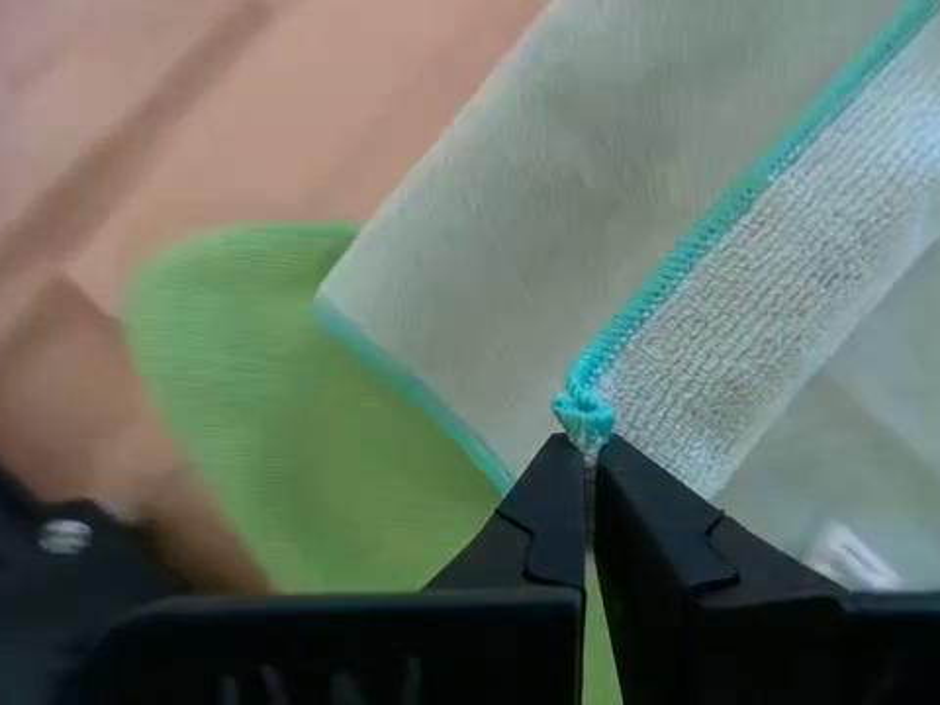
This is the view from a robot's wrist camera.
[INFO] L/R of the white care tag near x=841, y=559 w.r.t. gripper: right
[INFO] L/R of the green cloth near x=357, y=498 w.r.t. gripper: left
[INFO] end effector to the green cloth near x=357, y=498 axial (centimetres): 6.9
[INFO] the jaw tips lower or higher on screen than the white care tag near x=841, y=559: higher
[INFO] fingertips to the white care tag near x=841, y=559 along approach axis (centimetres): 5.4
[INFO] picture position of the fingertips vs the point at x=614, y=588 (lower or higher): higher
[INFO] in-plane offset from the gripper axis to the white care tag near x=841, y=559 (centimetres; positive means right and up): (8.1, -6.0)
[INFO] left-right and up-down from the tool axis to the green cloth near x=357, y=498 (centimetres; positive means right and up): (-6.0, -5.0)
